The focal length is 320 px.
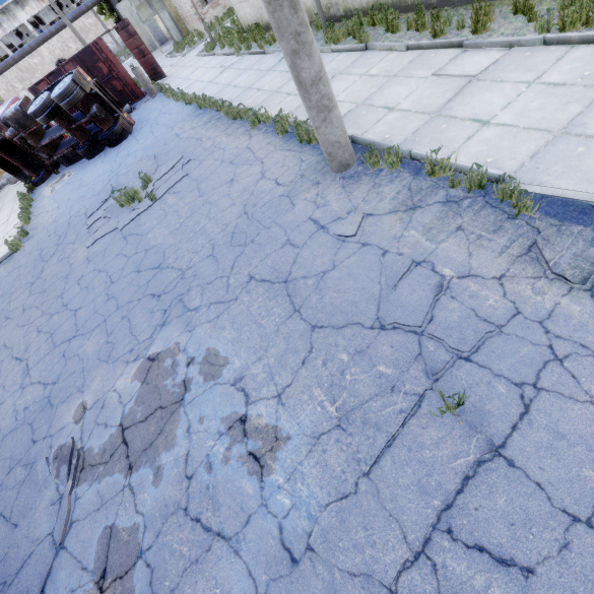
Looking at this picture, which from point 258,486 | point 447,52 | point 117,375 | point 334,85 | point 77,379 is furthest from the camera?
point 334,85

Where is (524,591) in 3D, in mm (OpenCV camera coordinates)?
(1501, 1939, 2213)

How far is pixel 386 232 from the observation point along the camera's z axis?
4.53 meters

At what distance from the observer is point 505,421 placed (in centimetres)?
276

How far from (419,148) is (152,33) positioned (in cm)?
3519

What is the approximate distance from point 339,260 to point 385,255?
65cm

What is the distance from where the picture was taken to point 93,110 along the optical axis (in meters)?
13.4

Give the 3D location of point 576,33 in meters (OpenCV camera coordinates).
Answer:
(4.36, -4.13, 4.97)

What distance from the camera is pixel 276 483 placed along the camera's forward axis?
3.27m

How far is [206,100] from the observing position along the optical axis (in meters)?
11.3

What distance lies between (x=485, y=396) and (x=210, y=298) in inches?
159

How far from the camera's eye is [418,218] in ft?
14.5

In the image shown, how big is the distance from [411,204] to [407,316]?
73.6 inches

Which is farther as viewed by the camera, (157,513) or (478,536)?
(157,513)

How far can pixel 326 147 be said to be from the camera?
17.9ft

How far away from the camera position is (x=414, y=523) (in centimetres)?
262

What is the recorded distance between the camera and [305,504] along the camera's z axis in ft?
10.0

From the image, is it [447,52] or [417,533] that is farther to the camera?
[447,52]

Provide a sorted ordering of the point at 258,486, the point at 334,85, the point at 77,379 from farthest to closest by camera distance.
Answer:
the point at 334,85 → the point at 77,379 → the point at 258,486

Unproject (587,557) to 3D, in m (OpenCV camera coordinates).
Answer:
(1.89, 1.69, 2.18)

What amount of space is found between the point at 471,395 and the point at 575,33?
6.08m

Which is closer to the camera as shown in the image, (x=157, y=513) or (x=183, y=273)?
(x=157, y=513)

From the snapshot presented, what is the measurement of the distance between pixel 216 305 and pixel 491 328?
12.4 feet
